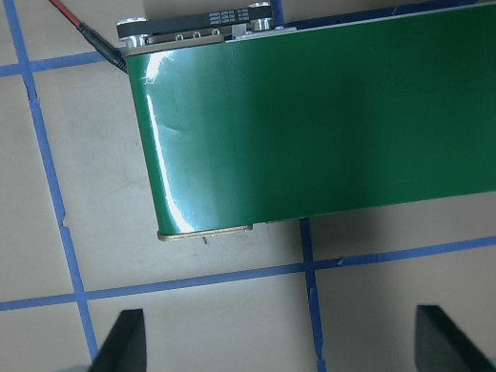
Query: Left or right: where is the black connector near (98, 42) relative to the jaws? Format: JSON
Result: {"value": "left"}
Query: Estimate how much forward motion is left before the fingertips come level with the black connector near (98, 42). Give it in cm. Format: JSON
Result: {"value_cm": 25.7}
